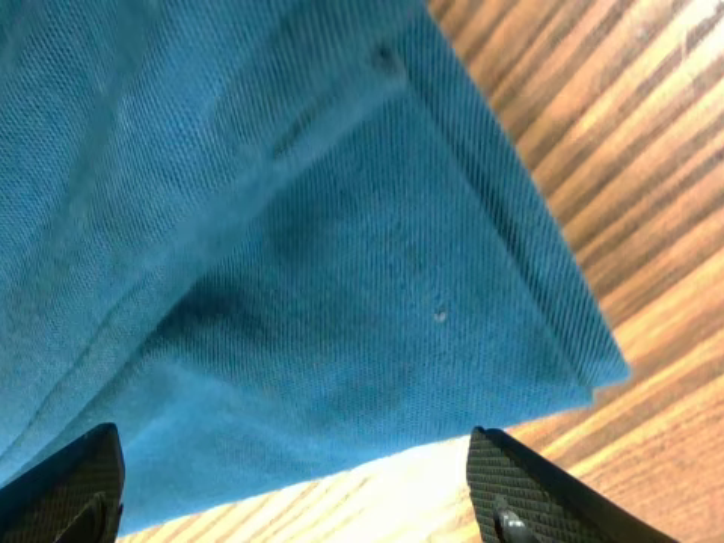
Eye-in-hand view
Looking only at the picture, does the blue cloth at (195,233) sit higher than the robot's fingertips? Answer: Yes.
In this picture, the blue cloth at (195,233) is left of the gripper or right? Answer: Left.
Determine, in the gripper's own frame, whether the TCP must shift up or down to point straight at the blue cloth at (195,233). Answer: Up.
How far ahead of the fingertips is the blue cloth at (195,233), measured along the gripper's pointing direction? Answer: 0.044 meters.
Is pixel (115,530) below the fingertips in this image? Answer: Yes.
